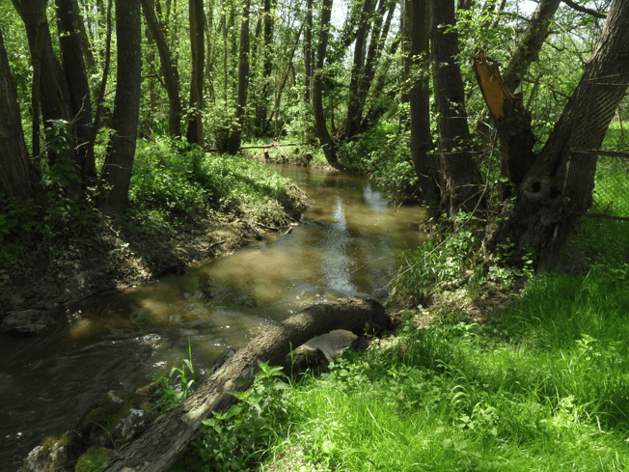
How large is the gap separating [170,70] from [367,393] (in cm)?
1122

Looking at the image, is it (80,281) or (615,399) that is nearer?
(615,399)

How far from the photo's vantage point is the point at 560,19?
6.49m

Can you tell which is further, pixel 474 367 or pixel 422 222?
pixel 422 222

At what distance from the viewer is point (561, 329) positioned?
3972 mm

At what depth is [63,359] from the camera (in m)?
4.86

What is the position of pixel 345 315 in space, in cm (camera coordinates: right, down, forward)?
(36, 90, 479)

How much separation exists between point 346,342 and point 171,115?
9669 mm

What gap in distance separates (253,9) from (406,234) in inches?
494

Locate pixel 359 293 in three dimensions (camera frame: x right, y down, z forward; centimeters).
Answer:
(73, 94, 681)

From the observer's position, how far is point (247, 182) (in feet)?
38.1

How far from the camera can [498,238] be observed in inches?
224

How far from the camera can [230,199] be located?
33.6 feet

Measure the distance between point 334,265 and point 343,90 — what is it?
51.3 ft

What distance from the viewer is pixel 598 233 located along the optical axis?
5.77 meters

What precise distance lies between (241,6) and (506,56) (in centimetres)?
1021

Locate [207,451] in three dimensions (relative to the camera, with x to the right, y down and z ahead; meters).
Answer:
(-0.71, 1.43, 2.78)

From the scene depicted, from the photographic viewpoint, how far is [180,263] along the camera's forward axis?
7742 millimetres

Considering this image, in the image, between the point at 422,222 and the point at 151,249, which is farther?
the point at 422,222

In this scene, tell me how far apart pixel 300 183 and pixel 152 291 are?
10.3 meters

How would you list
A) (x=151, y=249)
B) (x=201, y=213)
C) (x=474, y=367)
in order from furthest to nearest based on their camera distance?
1. (x=201, y=213)
2. (x=151, y=249)
3. (x=474, y=367)

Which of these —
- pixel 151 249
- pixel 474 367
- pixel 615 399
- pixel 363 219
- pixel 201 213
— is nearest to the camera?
pixel 615 399

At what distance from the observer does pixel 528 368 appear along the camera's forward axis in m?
3.35
